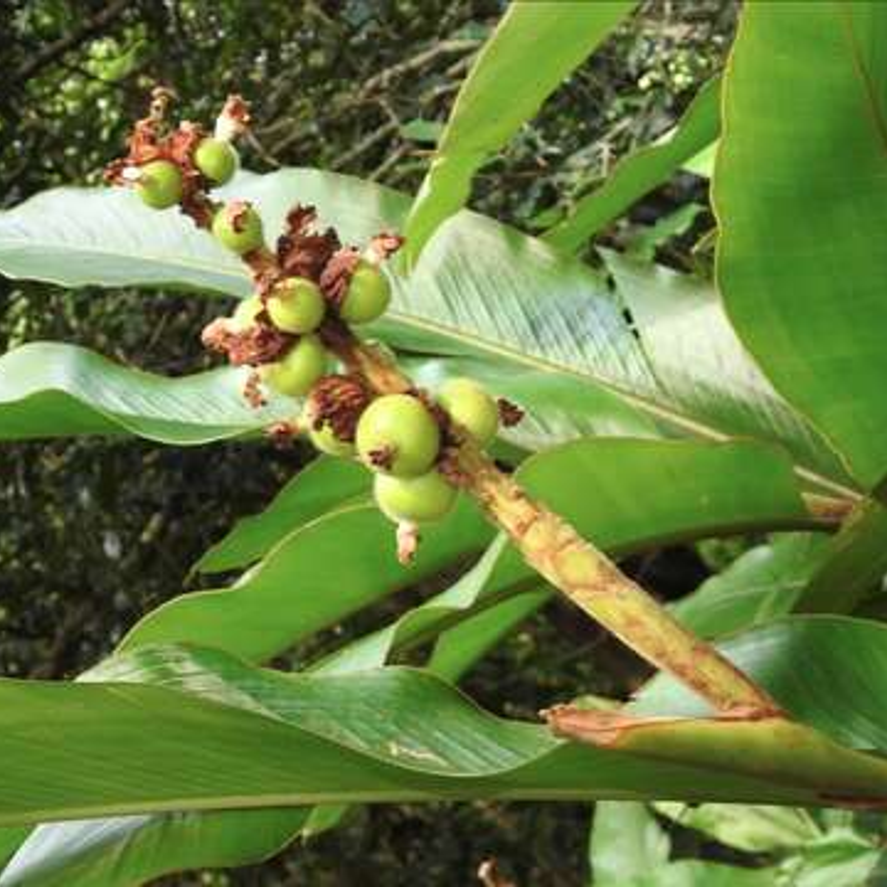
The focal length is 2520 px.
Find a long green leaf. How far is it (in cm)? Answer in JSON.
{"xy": [301, 747], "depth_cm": 66.9}
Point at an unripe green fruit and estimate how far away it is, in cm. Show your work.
Location: (397, 437)
Edge pixels: (368, 407), (429, 466)
Size in the image = sqrt((429 - 368)^2 + (466 - 407)^2) = 85 px
Physical size ≈ 2.1 cm
Distance from the camera = focal length * physical size / size in the image = 2520 * 2.1 / 85 = 62.3 cm
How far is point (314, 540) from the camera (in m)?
0.860
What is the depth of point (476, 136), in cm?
70.2
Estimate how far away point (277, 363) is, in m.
0.644
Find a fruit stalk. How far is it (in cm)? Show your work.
Location: (572, 558)
Edge pixels: (321, 331), (774, 715)
Size in the image = sqrt((774 - 321)^2 + (715 - 331)^2) = 594 px
Physical size ≈ 14.8 cm
Distance from the camera = focal length * physical size / size in the image = 2520 * 14.8 / 594 = 62.8 cm
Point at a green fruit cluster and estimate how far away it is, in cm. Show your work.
Location: (304, 360)
Edge pixels: (171, 163), (452, 503)
Size in the image = sqrt((452 - 171)^2 + (503 - 163)^2) = 441 px
Physical size ≈ 11.2 cm
Distance from the camera = focal length * physical size / size in the image = 2520 * 11.2 / 441 = 64.0 cm
